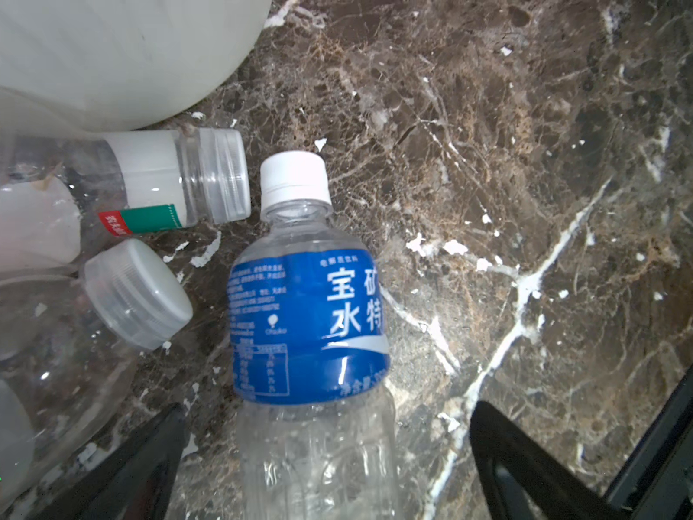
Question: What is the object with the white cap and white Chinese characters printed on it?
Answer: It is a clear plastic drink bottle.

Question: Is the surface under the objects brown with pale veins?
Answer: Yes, it is.

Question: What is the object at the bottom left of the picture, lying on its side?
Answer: It is a clear plastic container with a whitish screw-on lid.

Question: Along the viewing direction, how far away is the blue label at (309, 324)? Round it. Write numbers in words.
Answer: Nine centimetres

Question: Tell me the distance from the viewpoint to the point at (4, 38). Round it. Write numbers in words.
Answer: Eight centimetres

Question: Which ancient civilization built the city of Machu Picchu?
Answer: The Inca civilization built Machu Picchu.

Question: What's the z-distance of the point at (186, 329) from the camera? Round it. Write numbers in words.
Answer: Fourteen centimetres

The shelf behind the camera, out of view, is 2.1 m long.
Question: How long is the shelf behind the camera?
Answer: The shelf is 2.1 m long.

